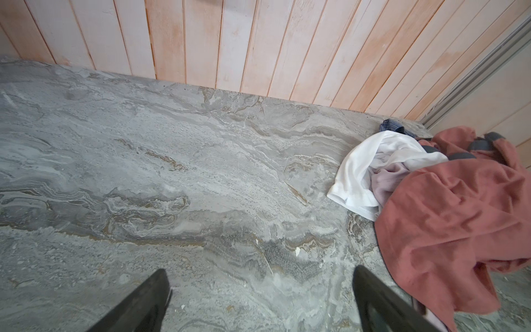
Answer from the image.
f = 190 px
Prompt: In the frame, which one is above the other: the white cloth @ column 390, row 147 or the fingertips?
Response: The white cloth @ column 390, row 147

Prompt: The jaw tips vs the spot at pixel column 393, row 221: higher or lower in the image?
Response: Lower

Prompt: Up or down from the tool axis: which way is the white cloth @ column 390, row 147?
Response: Down

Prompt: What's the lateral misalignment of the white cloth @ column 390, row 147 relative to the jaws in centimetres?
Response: Right by 26.4 cm

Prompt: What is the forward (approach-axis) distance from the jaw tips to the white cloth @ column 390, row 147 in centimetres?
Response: 28.9 cm

